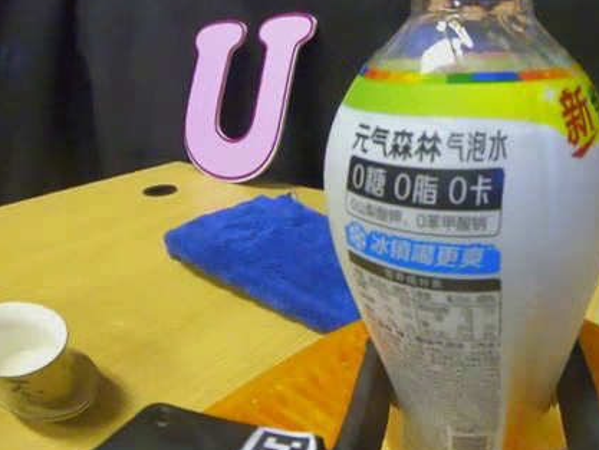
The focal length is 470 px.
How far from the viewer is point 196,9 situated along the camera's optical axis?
3.089 feet

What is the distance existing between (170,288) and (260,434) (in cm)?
39.4

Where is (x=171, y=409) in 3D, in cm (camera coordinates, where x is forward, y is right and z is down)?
(9.9, -3.4, 4.9)

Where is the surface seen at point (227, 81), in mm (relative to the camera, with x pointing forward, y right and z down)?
(913, -162, -317)

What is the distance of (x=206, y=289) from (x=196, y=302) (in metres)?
0.03

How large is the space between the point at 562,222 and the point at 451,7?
0.169ft

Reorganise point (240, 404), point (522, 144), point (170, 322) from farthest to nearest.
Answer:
point (170, 322), point (240, 404), point (522, 144)

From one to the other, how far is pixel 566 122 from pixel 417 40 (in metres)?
0.03

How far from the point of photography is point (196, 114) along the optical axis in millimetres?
951

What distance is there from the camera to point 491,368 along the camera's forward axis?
0.294ft

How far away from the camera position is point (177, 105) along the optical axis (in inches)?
42.20

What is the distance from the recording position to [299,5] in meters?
0.73

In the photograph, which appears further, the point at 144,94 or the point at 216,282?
the point at 144,94

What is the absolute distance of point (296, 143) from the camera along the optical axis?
85.1cm

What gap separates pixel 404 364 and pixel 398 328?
16 millimetres

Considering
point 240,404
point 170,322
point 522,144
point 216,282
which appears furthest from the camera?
point 216,282

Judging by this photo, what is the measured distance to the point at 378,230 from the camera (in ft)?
0.26

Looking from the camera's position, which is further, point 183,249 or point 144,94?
point 144,94

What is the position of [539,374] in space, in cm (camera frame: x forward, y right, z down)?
(9.4, 5.1, 4.3)

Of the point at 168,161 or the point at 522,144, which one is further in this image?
the point at 168,161

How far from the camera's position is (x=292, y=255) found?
43.6 centimetres

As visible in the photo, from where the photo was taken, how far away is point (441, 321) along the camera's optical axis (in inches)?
3.30

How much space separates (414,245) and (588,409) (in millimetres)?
65
